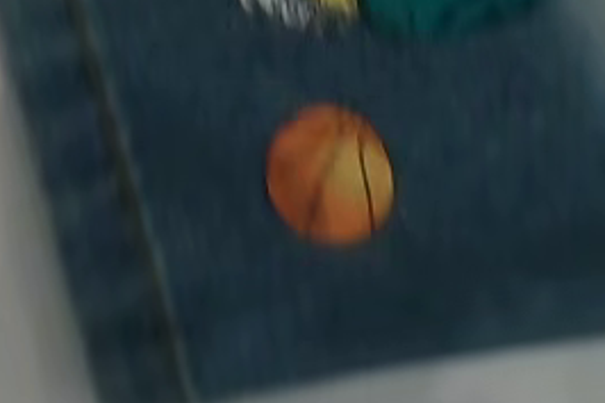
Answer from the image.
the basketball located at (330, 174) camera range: 27 cm
